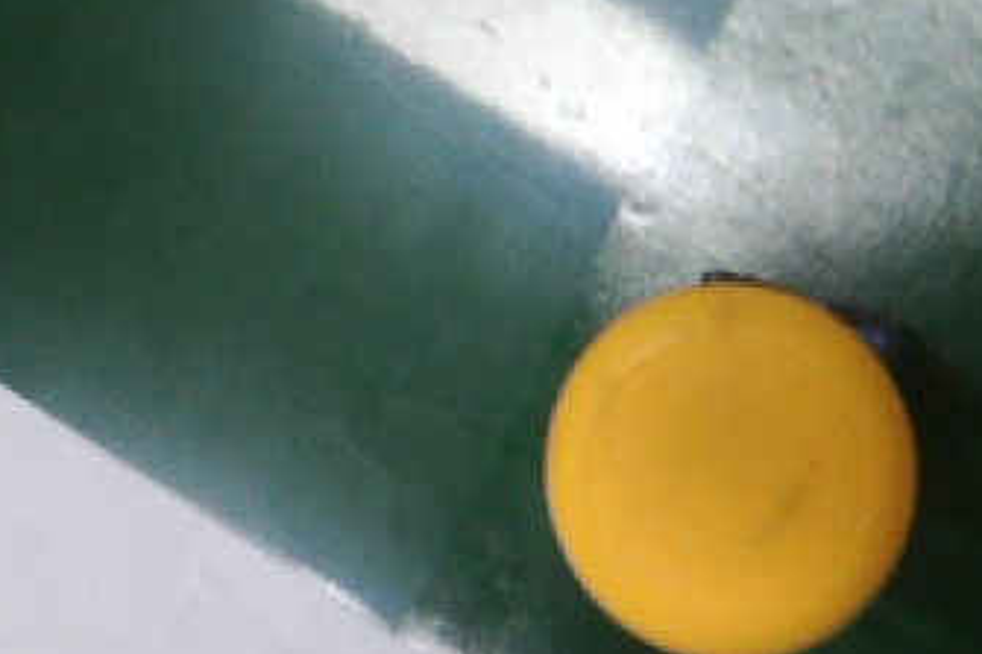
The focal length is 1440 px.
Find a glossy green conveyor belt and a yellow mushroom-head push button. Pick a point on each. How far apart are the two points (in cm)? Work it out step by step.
Glossy green conveyor belt: pixel (42, 51), depth ≈ 23.7 cm
Yellow mushroom-head push button: pixel (731, 453), depth ≈ 14.4 cm
Difference in the image plane ≈ 12.2 cm
Depth difference = 23.7 - 14.4 = 9.3 cm
Total distance = sqrt(difference in the image plane^2 + depth difference^2) = sqrt(12.2^2 + 9.3^2) = 15.3 cm
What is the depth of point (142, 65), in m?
0.234
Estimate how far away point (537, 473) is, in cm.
22.8
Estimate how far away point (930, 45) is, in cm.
20.9
